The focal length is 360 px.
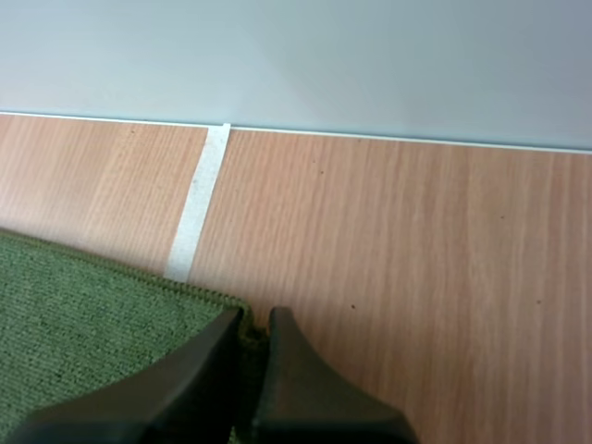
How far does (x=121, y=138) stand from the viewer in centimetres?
17.9

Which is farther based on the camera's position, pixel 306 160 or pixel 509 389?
pixel 306 160

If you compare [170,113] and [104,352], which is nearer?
[104,352]

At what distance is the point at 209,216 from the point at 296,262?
0.144 ft

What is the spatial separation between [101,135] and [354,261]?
14.7cm

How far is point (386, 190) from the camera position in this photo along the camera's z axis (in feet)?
0.440

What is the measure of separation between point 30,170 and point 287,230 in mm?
155

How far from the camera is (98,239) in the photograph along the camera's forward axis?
16.7cm

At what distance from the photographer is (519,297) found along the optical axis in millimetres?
112

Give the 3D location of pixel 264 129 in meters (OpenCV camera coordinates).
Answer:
(-0.016, -0.042, 0.157)

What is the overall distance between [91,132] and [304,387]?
0.184m

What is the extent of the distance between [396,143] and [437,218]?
0.110 ft

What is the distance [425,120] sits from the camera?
5.07 inches

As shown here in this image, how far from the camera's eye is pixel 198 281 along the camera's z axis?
14.6cm

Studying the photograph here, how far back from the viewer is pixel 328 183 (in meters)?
0.141

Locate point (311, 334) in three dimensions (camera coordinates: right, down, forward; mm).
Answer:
(4, 39, 128)

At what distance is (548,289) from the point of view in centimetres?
11.0

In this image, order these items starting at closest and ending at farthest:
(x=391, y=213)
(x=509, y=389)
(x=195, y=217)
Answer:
1. (x=509, y=389)
2. (x=391, y=213)
3. (x=195, y=217)

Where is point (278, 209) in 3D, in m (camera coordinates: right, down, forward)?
(-0.009, -0.006, 0.144)

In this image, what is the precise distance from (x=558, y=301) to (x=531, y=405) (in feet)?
0.106

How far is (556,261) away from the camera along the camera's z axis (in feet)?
0.366

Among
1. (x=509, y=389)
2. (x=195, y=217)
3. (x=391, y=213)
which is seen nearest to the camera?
(x=509, y=389)

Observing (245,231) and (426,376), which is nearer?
(426,376)
